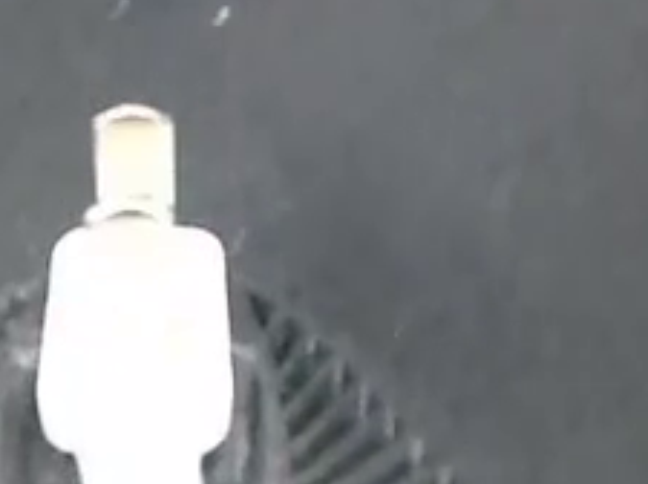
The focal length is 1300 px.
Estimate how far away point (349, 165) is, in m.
0.17
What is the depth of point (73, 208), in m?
0.16
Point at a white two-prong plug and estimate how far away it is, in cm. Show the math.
Position in the image: (136, 352)
Opposite edges: (36, 387), (231, 387)
Size in the image = 231 - 36 = 195 px
Physical size ≈ 1.7 cm
Distance = focal length * physical size / size in the image = 1300 * 1.7 / 195 = 11.3 cm
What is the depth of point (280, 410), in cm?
10.7
